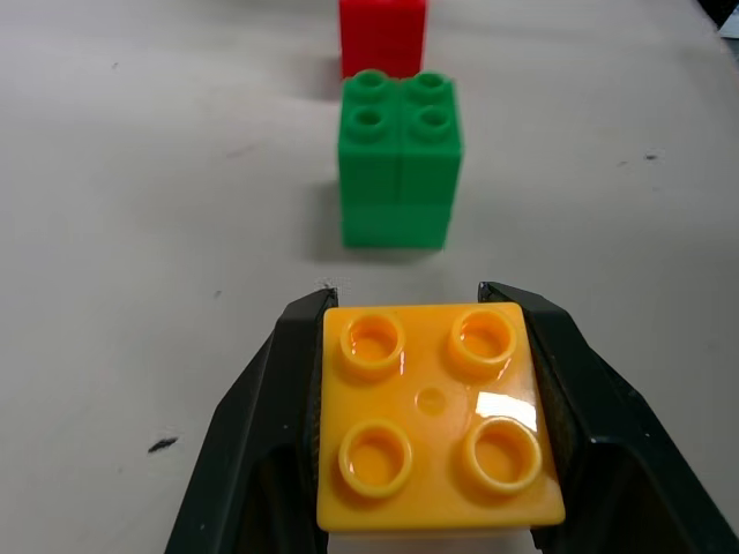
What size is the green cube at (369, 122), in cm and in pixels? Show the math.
Actual size ≈ 3.7 cm
Edges: (369, 70), (369, 202)
Size in pixels = 202 − 70 = 132 px
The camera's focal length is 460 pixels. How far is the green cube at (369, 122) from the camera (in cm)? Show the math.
Distance = focal length × actual size / size in pixels = 460 × 3.7 / 132 = 12.9 cm
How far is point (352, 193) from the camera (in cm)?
12.0
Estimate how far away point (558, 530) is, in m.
0.07
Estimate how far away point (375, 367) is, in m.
0.07
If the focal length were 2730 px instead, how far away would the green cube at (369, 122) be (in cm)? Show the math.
Distance = focal length × actual size / size in pixels = 2730 × 3.7 / 132 = 76.5 cm
